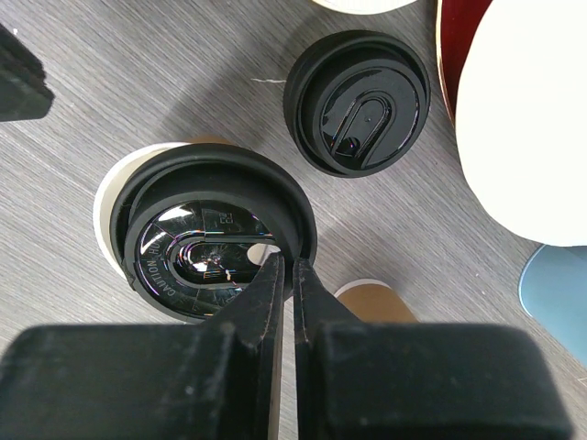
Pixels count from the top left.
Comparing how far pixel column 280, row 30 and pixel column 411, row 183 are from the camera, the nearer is pixel column 280, row 30.
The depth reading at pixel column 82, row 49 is 22.5 centimetres.
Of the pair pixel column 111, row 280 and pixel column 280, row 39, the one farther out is pixel column 111, row 280.
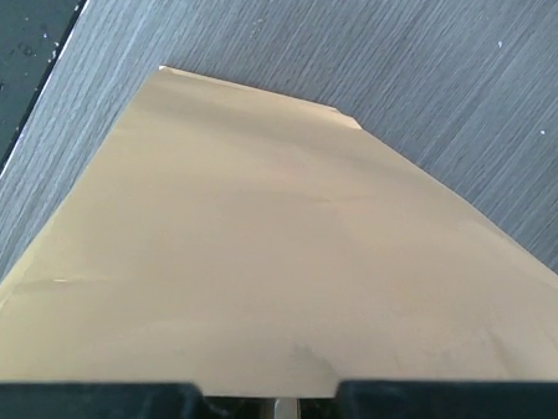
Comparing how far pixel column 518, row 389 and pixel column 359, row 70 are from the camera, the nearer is pixel column 518, row 389.
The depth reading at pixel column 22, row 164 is 30.1 centimetres.
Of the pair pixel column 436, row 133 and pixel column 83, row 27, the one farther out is pixel column 436, row 133.
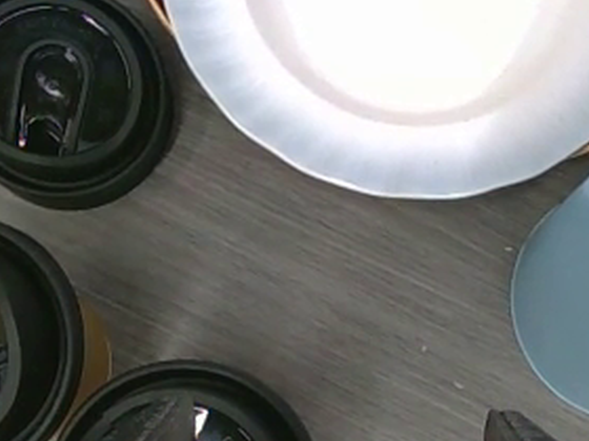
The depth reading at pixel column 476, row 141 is 33.1 centimetres.
